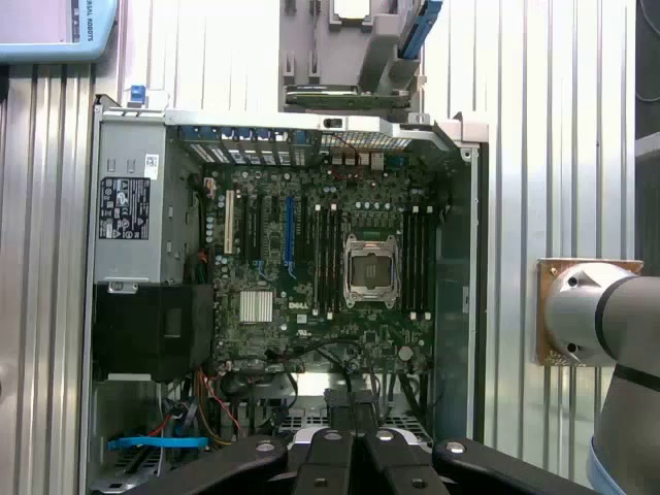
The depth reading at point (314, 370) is 219 mm.
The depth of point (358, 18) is 223 mm.
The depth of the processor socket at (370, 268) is 221 mm.
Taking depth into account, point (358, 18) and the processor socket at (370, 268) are 139 mm apart.
